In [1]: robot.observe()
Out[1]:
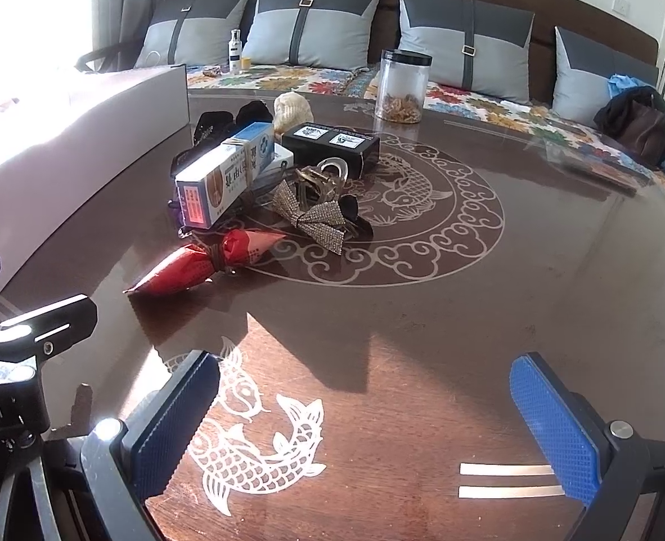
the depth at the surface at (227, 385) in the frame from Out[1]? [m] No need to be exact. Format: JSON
{"value_m": 0.19}

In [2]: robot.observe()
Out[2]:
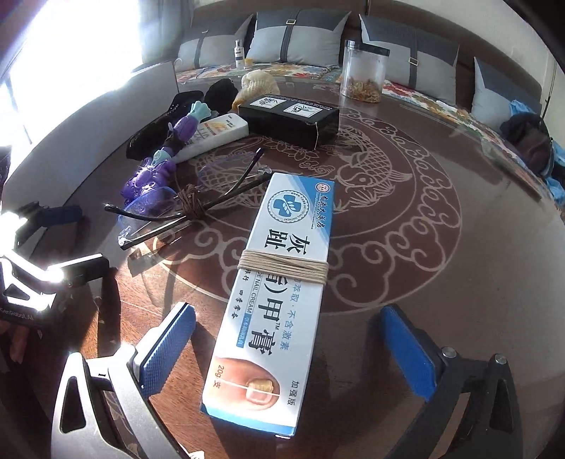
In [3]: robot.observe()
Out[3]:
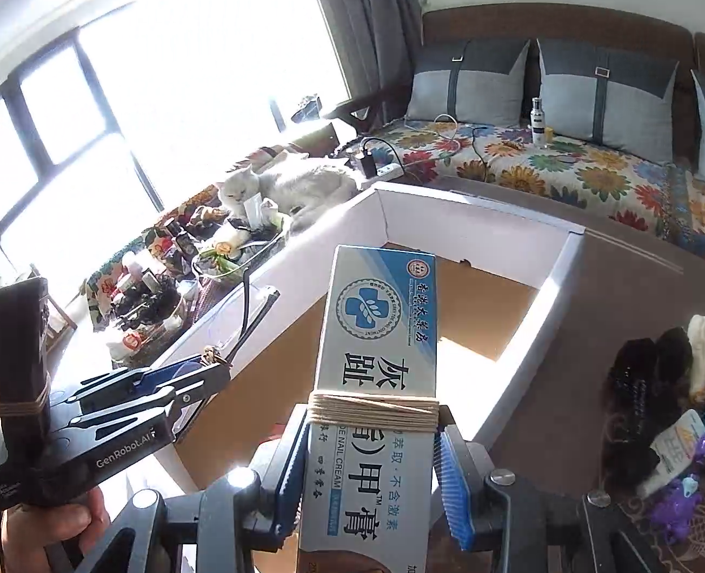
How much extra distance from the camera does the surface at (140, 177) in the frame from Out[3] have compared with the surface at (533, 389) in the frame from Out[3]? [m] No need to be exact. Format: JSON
{"value_m": 2.12}

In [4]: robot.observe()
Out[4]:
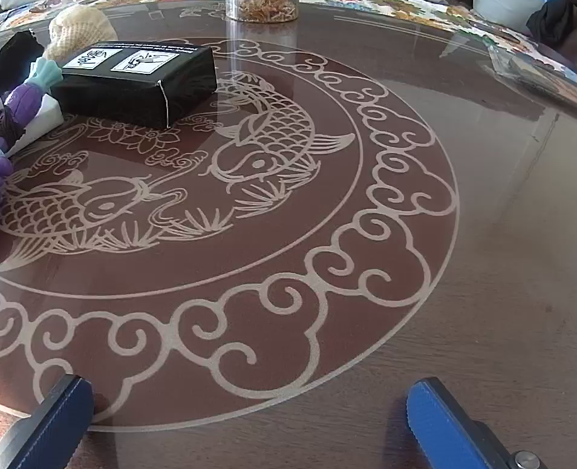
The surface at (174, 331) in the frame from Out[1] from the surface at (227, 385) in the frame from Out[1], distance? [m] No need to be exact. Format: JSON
{"value_m": 0.06}

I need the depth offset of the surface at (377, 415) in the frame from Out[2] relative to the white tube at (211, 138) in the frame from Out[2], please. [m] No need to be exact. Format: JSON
{"value_m": -0.12}

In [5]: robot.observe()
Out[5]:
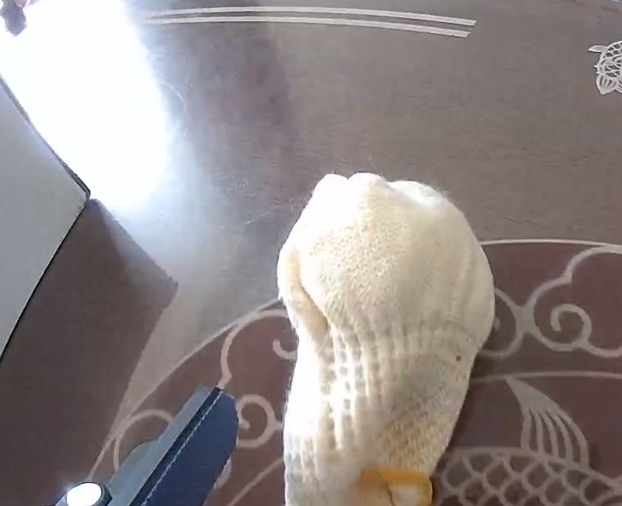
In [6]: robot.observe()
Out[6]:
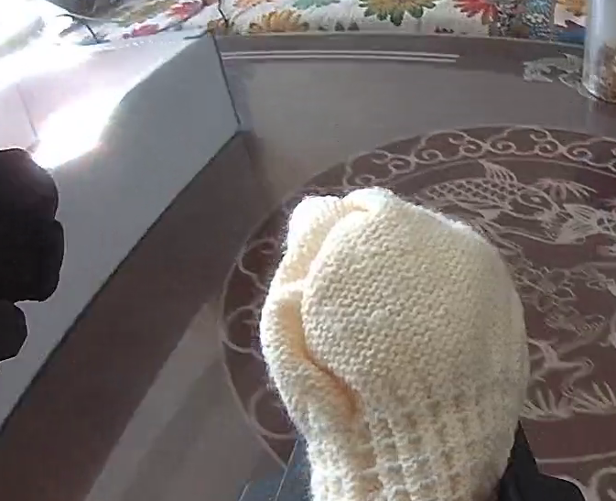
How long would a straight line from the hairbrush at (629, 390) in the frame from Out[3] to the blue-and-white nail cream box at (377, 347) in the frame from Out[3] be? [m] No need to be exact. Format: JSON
{"value_m": 0.28}

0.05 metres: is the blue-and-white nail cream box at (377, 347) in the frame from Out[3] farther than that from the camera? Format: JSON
{"value": true}

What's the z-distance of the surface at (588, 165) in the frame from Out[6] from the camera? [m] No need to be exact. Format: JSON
{"value_m": 0.37}

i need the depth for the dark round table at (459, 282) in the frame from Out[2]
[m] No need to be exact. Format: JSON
{"value_m": 0.12}

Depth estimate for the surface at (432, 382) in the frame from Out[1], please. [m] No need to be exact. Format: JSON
{"value_m": 0.20}

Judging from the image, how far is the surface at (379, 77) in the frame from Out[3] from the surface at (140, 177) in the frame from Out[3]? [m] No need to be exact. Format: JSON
{"value_m": 2.19}

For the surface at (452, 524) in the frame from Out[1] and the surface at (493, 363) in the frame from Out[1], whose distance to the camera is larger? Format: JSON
{"value": "surface at (493, 363) in the frame from Out[1]"}

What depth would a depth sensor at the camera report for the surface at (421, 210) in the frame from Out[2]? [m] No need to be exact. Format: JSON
{"value_m": 0.16}

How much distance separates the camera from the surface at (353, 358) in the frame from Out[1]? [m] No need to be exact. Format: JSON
{"value_m": 0.21}

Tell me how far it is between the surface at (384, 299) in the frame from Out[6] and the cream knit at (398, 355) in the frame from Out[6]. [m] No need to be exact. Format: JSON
{"value_m": 0.01}

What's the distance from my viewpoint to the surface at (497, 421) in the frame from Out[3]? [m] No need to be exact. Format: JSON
{"value_m": 0.22}

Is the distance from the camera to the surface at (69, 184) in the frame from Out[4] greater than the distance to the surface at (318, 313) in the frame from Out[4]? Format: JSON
{"value": true}

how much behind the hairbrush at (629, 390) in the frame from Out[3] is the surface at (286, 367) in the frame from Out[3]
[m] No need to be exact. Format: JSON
{"value_m": 0.17}

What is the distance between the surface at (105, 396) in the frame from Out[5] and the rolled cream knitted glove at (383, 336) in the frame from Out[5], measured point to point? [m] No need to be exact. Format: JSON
{"value_m": 0.13}

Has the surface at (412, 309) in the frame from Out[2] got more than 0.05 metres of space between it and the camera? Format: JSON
{"value": true}

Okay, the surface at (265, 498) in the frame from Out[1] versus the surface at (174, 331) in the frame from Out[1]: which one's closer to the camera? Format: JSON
{"value": "surface at (265, 498) in the frame from Out[1]"}

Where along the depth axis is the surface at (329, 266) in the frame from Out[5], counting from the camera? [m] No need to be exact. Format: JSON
{"value_m": 0.12}

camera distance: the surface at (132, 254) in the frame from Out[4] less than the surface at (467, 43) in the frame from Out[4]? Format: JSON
{"value": true}

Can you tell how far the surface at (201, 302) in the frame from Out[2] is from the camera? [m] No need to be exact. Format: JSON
{"value_m": 0.12}

